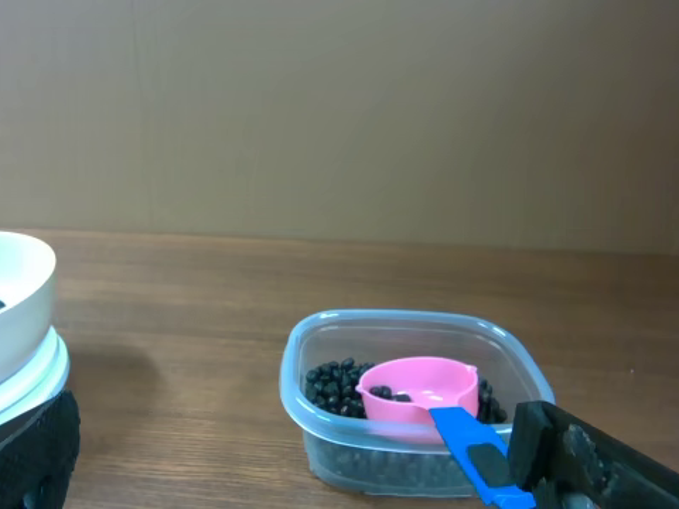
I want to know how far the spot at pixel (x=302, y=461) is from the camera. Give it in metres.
0.306
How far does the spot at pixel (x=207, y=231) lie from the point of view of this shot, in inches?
24.8
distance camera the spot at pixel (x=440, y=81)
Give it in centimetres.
55.8
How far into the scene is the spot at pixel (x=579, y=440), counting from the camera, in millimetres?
80
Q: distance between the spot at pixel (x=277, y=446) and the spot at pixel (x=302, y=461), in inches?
0.8
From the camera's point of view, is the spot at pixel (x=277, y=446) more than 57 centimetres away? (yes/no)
No
